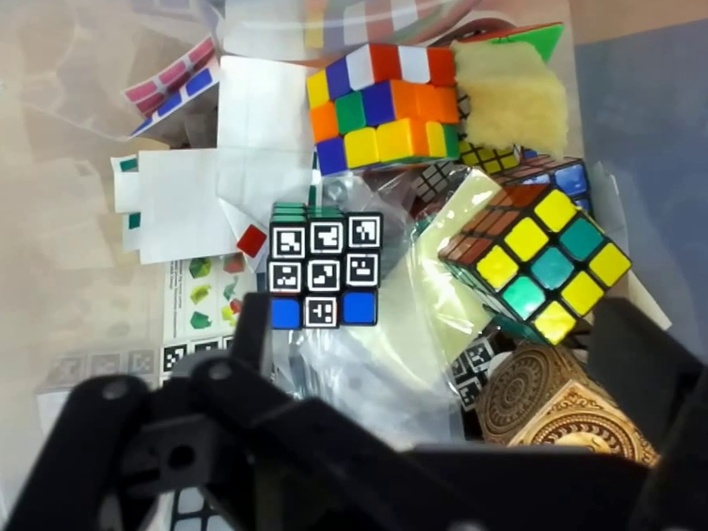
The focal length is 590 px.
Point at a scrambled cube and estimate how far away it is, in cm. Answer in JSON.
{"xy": [380, 93], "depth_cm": 28.0}
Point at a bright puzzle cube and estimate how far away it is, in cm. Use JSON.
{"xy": [531, 254], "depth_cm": 26.6}
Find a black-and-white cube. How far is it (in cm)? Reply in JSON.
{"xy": [363, 262], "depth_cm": 28.4}
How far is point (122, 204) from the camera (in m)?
0.288
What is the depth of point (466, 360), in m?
0.334
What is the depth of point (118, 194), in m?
0.286
